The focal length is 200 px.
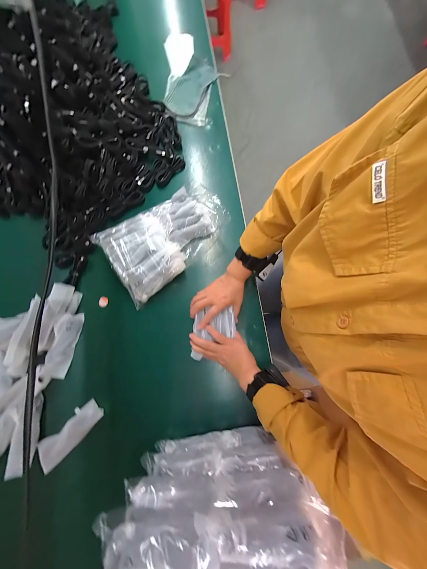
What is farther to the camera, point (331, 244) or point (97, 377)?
point (97, 377)

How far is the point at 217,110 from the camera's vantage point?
2.111ft

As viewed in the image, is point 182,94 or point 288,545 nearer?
point 288,545

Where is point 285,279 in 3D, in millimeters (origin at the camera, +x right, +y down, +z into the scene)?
(101, -8, 278)

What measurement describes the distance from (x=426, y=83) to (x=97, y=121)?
26.60 inches

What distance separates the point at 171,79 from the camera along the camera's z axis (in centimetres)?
65.9

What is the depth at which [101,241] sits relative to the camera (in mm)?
489

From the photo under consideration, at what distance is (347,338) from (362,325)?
0.073 ft

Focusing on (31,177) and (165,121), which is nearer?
(31,177)

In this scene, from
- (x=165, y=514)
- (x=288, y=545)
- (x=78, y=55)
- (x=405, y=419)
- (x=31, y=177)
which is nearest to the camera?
(x=405, y=419)

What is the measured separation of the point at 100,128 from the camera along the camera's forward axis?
0.540 m

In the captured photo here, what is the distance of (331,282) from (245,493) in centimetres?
34.0

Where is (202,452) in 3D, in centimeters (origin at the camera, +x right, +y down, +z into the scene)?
(-2.1, 33.4, 39.1)

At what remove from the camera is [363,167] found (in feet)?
0.577

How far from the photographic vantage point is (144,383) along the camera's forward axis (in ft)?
1.813

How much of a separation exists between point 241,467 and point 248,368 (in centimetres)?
16.5

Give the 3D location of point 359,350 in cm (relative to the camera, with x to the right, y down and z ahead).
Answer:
(13.6, 6.1, 18.3)

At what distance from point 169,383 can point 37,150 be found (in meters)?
0.715

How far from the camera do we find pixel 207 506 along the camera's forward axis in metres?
0.286

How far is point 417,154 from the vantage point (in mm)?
142

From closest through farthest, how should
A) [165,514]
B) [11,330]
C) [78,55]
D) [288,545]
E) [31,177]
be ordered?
[288,545] < [165,514] < [11,330] < [31,177] < [78,55]

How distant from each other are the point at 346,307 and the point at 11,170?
0.792 metres

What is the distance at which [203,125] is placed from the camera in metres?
0.636
